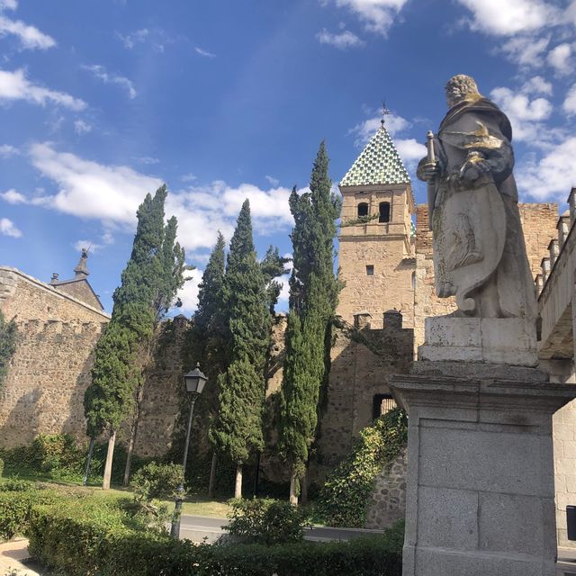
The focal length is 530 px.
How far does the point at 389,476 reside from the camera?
1315 cm

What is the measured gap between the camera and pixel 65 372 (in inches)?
917

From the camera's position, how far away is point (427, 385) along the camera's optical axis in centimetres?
358

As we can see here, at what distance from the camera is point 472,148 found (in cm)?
407

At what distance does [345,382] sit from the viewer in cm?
1903

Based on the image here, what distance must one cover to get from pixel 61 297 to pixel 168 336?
1099cm

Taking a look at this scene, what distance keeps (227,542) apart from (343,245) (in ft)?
86.0

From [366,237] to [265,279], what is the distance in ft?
47.0

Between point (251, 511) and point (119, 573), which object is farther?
point (251, 511)

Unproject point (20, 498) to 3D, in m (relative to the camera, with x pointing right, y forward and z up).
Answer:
(-4.22, 8.41, -3.31)

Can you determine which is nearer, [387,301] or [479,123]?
[479,123]

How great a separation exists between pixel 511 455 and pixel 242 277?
14813mm

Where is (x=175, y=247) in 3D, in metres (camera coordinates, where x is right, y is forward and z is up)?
(-4.38, 20.69, 1.55)

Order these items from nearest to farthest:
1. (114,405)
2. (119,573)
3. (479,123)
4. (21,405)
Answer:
1. (479,123)
2. (119,573)
3. (114,405)
4. (21,405)

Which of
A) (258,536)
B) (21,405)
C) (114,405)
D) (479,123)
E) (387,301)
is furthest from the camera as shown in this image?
(387,301)

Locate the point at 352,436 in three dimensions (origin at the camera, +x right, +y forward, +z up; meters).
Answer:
(2.15, 17.83, -4.97)

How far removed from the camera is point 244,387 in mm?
16516

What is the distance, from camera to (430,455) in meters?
3.59

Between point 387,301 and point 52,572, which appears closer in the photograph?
point 52,572

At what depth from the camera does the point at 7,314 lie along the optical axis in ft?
82.9

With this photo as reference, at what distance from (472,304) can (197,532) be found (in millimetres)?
7929

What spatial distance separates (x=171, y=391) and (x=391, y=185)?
60.2 feet

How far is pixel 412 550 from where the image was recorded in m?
3.41
